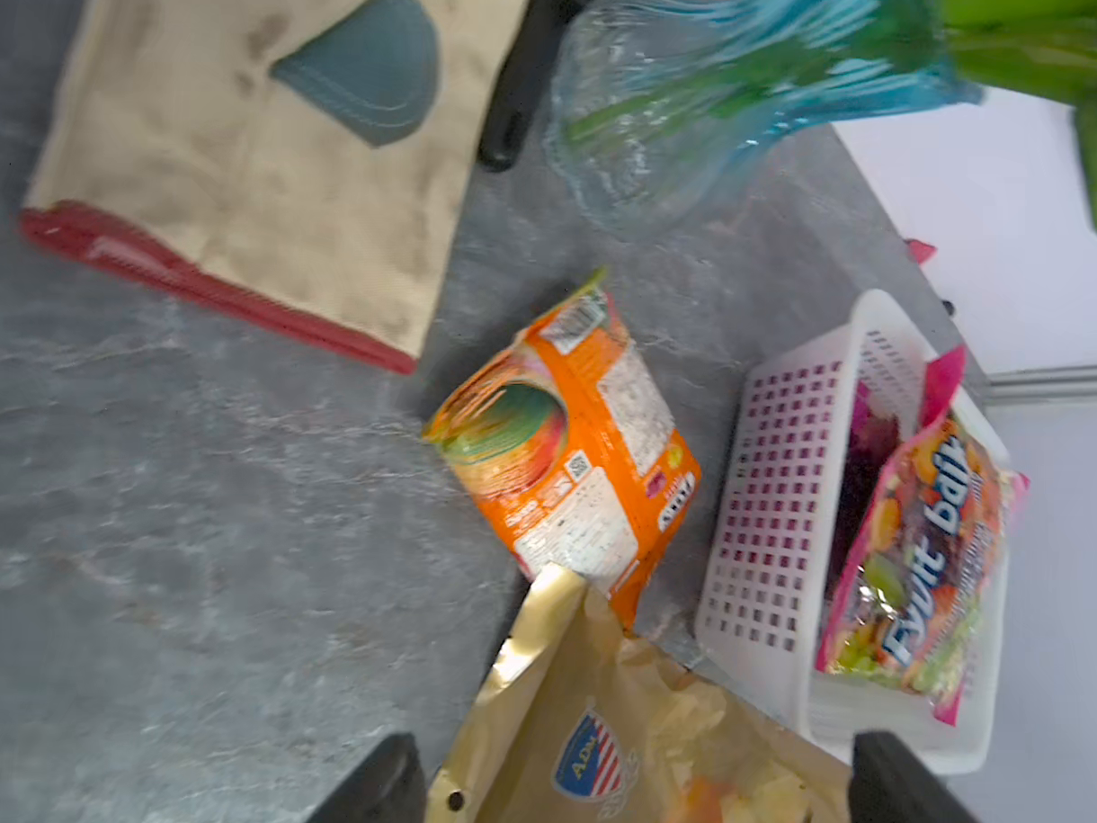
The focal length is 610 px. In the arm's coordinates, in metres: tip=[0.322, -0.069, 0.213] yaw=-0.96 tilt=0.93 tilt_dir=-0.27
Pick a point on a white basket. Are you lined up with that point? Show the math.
White basket: at (757, 621)
Going straight down, the gripper lands at: (259, 588)
Offset right in the image ~ 0.244 m
Offset up in the image ~ -0.042 m
Image right, in the arm's axes = (cos(yaw), sin(yaw)) = (cos(-0.96), sin(-0.96)) = (0.574, -0.819)
Image up, in the arm's axes = (-sin(yaw), cos(yaw)) = (0.819, 0.574)
Move = offset right * image right + offset up * image up = 0.244 * (0.574, -0.819) + (-0.042) * (0.819, 0.574) = (0.106, -0.224) m
Target = tip + move = (0.322, -0.069) + (0.106, -0.224) = (0.428, -0.293) m
Distance to move = sqrt(0.106**2 + (-0.224)**2) = 0.248 m
Lined up (within 0.02 m)? 0.248 >= 0.02, so no
